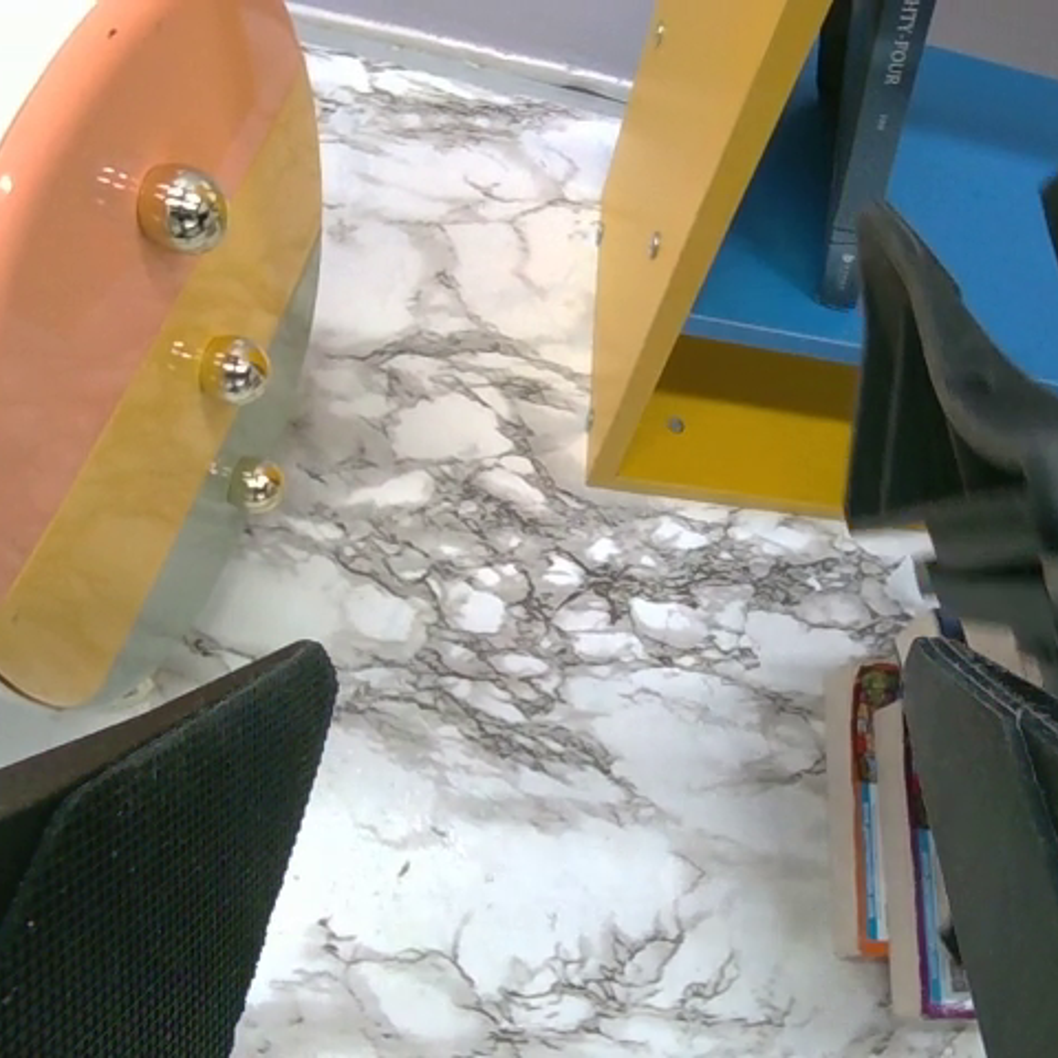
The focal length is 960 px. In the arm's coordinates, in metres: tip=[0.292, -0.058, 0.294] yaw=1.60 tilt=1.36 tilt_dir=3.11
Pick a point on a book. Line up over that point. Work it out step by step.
Book: pixel (865, 684)
Going straight down, the gripper lands at: (468, 890)
Gap right in the image ≈ 0.174 m
Gap up in the image ≈ 0.092 m
Image right, in the arm's axes = (cos(yaw), sin(yaw)) = (cos(1.60), sin(1.60)) = (-0.029, 1.000)
Image up, in the arm's axes = (-sin(yaw), cos(yaw)) = (-1.000, -0.029)
Move = gap right · image right + gap up · image up = 0.174 · (-0.029, 1.000) + 0.092 · (-1.000, -0.029) = (-0.097, 0.171) m
Target = tip + move = (0.292, -0.058) + (-0.097, 0.171) = (0.195, 0.113) m
Length of the move = √((-0.097)² + 0.171²) = 0.197 m
Lined up before the move (within 0.02 m)? 0.197 ≥ 0.02, so no
